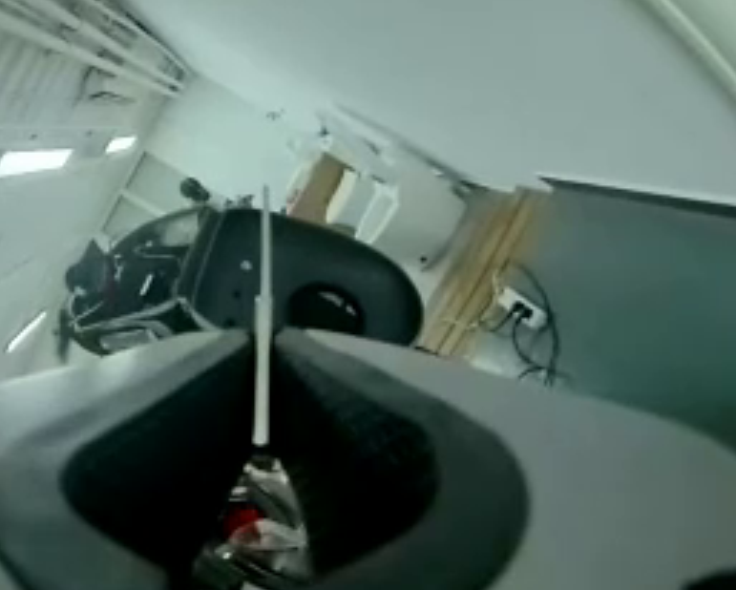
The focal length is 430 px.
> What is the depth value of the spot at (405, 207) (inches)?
It's roughly 90.7 in from the lens.
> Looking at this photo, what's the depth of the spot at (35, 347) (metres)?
4.192 m or so.
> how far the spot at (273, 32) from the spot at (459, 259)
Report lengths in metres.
It's about 1.386 m.
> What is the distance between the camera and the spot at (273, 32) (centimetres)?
The camera is 124.9 cm from the spot at (273, 32).
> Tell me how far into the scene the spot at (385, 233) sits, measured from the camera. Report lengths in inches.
Maybe 92.8 in.
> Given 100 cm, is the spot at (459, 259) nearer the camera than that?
No.
